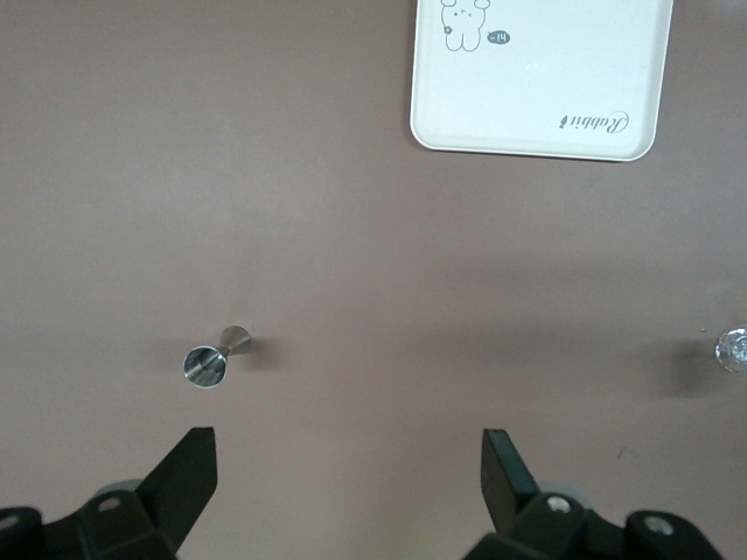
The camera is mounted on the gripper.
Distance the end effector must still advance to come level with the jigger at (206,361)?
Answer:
331mm
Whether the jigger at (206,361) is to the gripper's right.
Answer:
No
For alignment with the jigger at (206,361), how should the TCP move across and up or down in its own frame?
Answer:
180mm left, 51mm down
